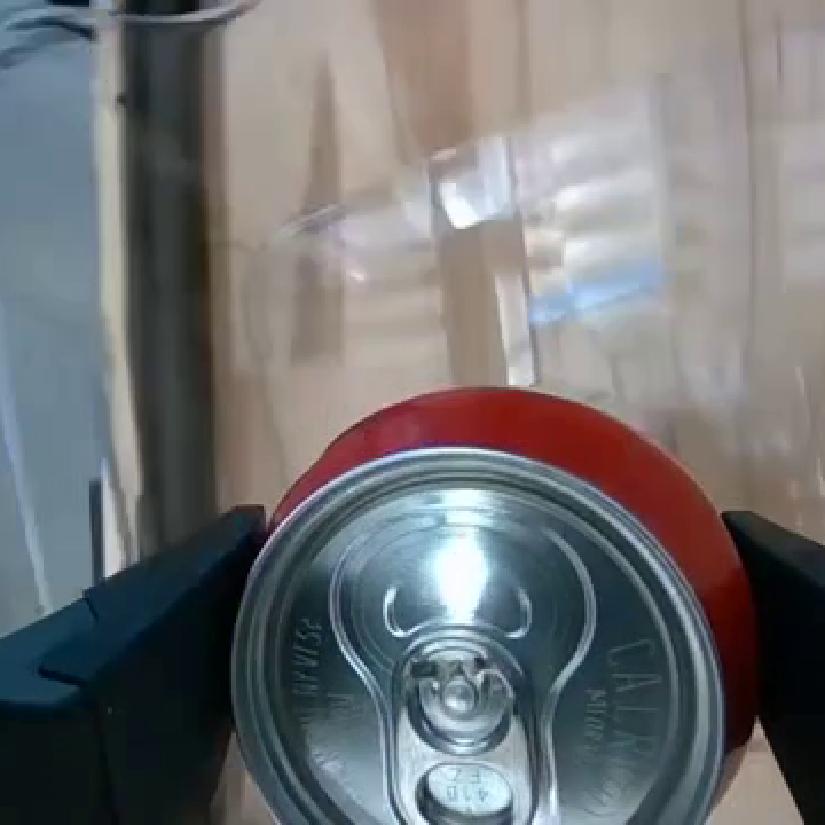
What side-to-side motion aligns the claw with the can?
3 millimeters left

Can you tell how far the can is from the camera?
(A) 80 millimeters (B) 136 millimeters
A

